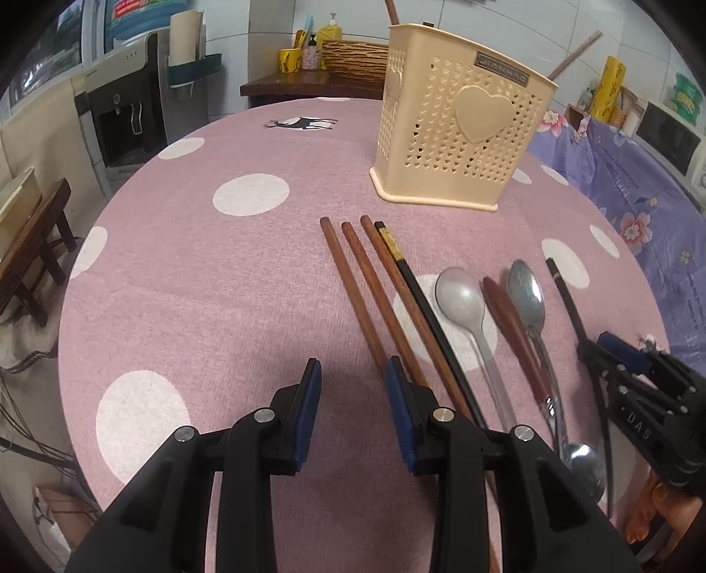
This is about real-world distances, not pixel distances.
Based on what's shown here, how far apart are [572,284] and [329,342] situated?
0.239 meters

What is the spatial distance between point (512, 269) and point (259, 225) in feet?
0.630

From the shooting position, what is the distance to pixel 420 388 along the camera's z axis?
0.093m

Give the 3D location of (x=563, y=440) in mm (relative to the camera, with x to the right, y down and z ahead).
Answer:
(131, 90, 113)

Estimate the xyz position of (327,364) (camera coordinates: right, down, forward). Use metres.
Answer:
(-0.014, 0.035, 0.137)

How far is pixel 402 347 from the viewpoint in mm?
144

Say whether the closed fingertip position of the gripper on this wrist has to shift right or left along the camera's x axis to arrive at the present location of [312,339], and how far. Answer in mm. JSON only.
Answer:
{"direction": "left", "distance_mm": 22}

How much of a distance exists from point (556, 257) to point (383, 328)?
0.216 meters

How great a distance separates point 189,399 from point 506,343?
19.1 cm

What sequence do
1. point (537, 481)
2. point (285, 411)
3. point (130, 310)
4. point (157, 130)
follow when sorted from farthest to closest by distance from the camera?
1. point (157, 130)
2. point (130, 310)
3. point (285, 411)
4. point (537, 481)

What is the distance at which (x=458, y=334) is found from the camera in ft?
0.511

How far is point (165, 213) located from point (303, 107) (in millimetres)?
344

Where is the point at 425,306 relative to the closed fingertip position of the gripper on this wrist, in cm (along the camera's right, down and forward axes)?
(4.4, -2.8, 3.0)

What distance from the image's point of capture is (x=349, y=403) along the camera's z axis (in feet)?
0.414

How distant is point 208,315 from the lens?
14.4cm

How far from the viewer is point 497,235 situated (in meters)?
0.225

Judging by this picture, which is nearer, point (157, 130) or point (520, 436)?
point (520, 436)

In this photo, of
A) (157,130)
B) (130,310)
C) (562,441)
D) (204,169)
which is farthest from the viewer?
(157,130)

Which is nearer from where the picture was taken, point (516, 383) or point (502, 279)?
point (516, 383)

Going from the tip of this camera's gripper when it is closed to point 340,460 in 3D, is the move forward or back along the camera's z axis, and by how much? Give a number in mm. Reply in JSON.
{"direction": "back", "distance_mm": 22}

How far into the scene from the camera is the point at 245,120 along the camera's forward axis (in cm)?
34.2

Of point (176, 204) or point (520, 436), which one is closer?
point (520, 436)

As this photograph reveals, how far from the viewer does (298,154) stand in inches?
10.65

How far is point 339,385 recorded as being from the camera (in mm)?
131

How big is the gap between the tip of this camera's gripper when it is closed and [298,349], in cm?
3.1

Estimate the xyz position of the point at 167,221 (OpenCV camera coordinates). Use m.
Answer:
(-0.162, -0.065, 0.189)

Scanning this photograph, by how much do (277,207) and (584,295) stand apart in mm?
301
